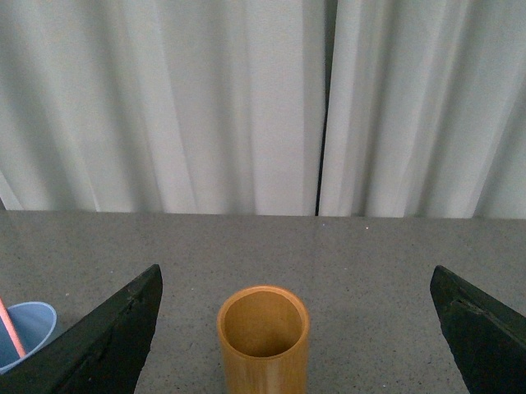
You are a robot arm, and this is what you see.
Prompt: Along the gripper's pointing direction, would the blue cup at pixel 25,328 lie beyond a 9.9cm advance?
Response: yes

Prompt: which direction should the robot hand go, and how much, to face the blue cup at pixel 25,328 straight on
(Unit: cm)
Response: Just 25.5cm to the left and 21.2cm down.

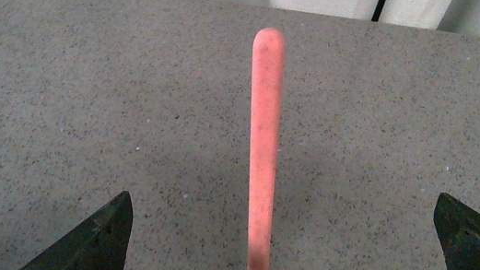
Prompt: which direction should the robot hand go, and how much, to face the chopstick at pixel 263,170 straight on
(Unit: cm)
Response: Just 0.4cm to the left and 1.4cm up.

